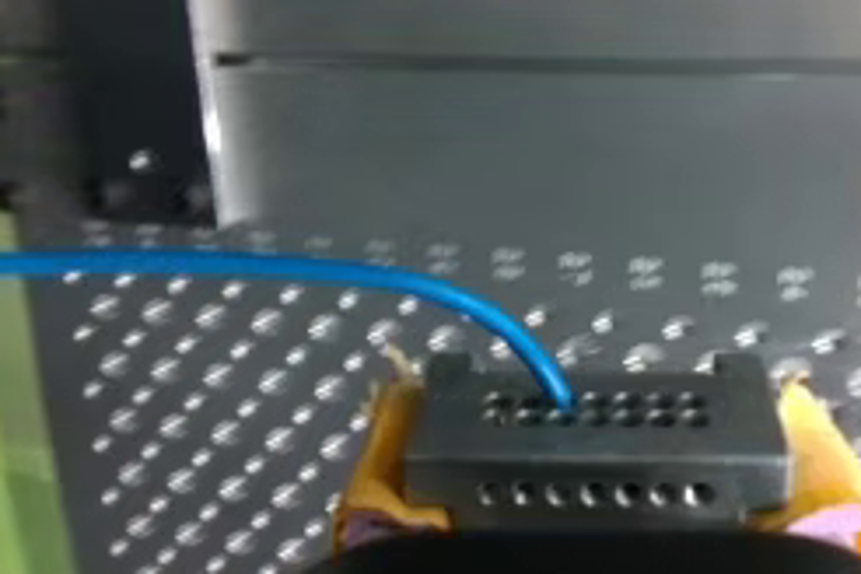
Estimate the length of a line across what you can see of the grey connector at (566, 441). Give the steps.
Physical span ≈ 4.1 cm
Edges: (407, 441), (785, 441)
Apparent span = 785 − 407 = 378 px
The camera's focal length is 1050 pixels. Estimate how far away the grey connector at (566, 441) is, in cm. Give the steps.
Depth = focal length × physical span / apparent span = 1050 × 4.1 / 378 = 11.4 cm
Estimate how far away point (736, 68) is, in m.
0.262
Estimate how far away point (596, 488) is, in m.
0.114
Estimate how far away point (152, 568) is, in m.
0.372
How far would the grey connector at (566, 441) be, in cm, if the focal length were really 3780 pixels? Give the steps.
Depth = focal length × physical span / apparent span = 3780 × 4.1 / 378 = 41.0 cm
